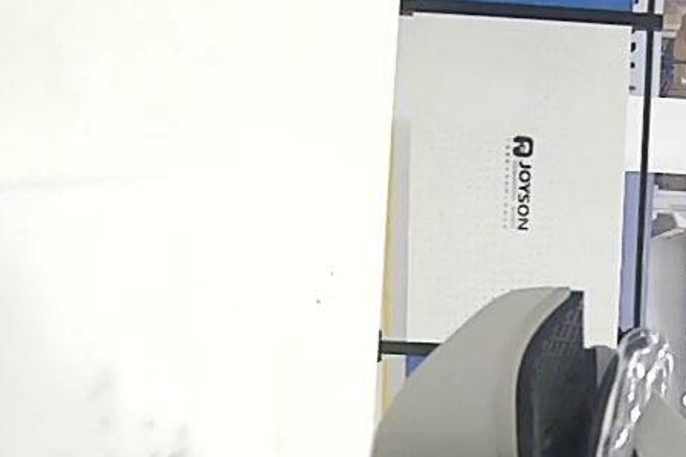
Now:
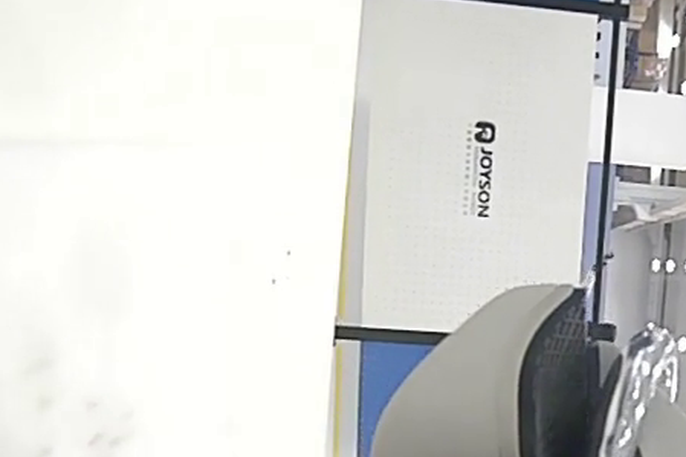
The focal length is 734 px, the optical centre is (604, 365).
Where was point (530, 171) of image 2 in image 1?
[569, 183]
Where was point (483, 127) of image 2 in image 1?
[521, 141]
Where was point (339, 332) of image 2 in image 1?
[384, 347]
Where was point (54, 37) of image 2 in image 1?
[107, 80]
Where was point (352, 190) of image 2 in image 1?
[394, 208]
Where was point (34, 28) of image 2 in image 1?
[88, 72]
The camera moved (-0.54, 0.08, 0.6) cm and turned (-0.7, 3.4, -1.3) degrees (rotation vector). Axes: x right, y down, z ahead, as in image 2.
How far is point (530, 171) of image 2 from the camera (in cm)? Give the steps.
Same point in image 1: (569, 183)
Lens distortion: small
With the camera's turn undone = (569, 183) rotated by (0.7, -3.4, 1.3) degrees = (529, 171)
Shift in x = 529 - 530 = -1 px, too small to triangulate
Estimated depth ≈ 291.5 cm
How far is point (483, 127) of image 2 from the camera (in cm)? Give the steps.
Same point in image 1: (521, 141)
Lens distortion: small
With the camera's turn undone = (521, 141) rotated by (0.7, -3.4, 1.3) degrees = (481, 127)
Shift in x = 481 - 483 = -2 px, too small to triangulate
Estimated depth ≈ 286.5 cm
